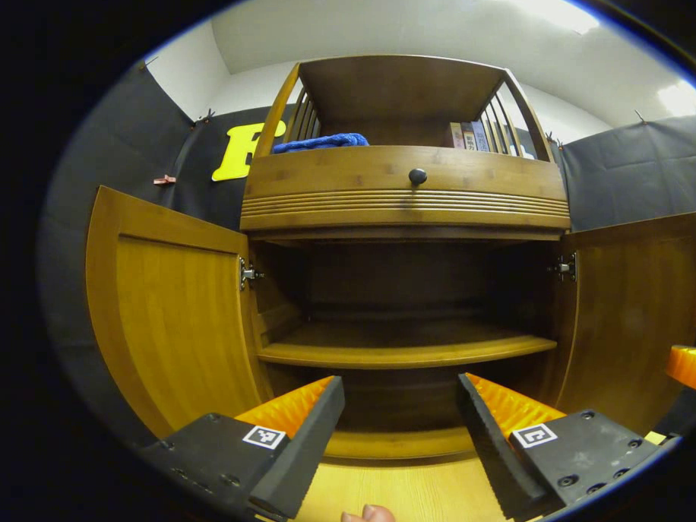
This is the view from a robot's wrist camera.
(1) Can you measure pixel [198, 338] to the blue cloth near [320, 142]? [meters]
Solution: About 0.428 meters.
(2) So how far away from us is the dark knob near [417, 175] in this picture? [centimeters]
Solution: About 32.9 centimeters.
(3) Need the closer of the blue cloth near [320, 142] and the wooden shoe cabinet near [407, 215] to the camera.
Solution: The wooden shoe cabinet.
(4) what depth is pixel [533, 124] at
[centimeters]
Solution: About 33.5 centimeters.
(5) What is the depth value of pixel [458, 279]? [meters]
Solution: About 0.689 meters.
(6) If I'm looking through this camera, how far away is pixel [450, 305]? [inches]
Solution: About 27.1 inches.
